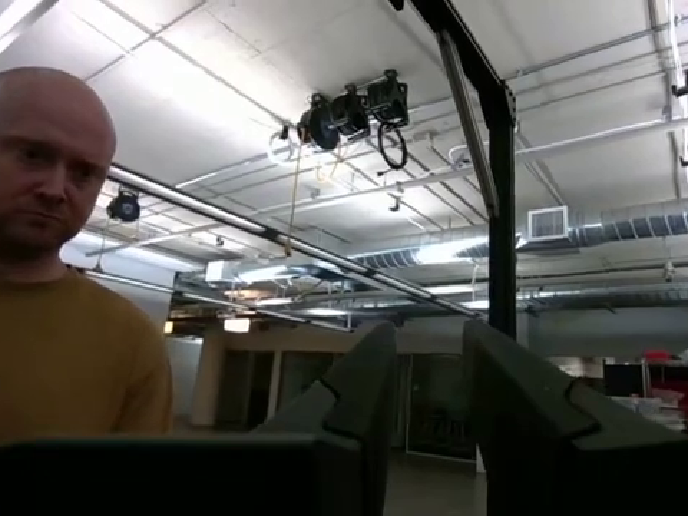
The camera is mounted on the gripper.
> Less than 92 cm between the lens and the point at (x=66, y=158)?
yes
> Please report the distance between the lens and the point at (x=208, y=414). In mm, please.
It's roughly 5372 mm from the lens.
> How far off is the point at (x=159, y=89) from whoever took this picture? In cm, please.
310.3 cm or so.
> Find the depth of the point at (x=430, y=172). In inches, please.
Looks like 145.3 in.
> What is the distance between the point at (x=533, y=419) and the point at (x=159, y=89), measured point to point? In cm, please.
Around 345.7 cm, point to point.
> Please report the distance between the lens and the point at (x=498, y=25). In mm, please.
2298 mm or so.
